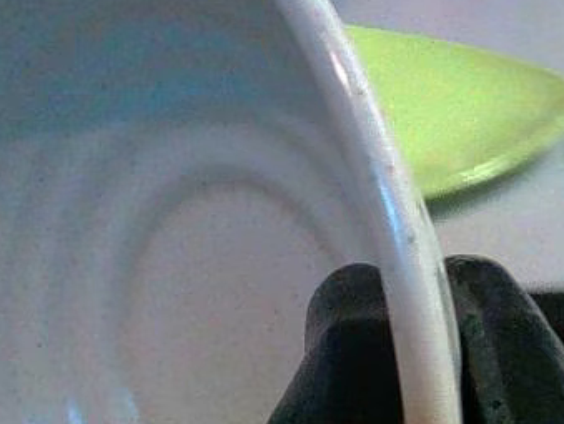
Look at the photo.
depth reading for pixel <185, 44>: 4.4 inches
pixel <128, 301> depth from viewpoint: 5.7 inches
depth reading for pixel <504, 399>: 2.3 inches
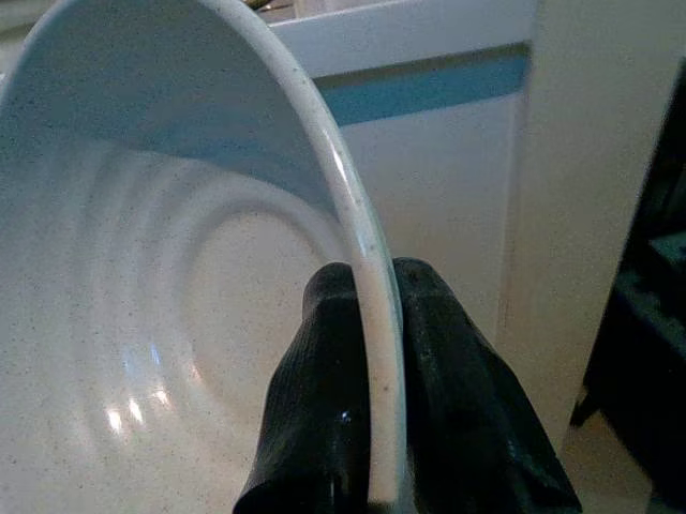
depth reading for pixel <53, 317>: 6.0 inches
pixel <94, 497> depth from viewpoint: 5.5 inches
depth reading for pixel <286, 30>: 10.6 inches
